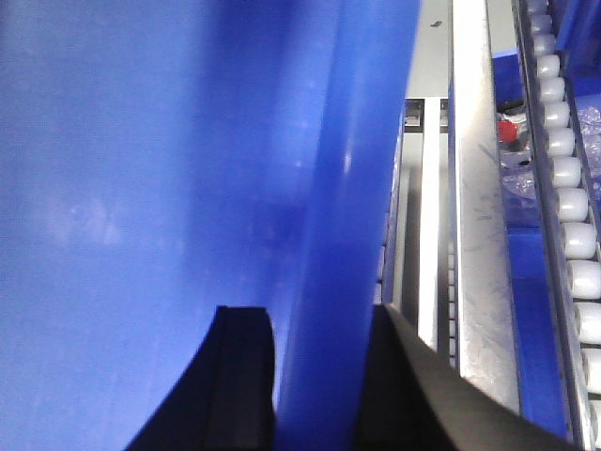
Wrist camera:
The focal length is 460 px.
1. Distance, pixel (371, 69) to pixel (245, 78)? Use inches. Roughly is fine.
roughly 8 inches
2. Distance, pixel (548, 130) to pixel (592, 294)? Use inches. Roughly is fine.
roughly 7 inches
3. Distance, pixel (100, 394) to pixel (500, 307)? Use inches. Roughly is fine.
roughly 10 inches
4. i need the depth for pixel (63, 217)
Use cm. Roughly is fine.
roughly 27 centimeters
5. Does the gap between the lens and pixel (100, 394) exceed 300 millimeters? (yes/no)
no
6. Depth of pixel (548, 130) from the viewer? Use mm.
roughly 453 millimeters
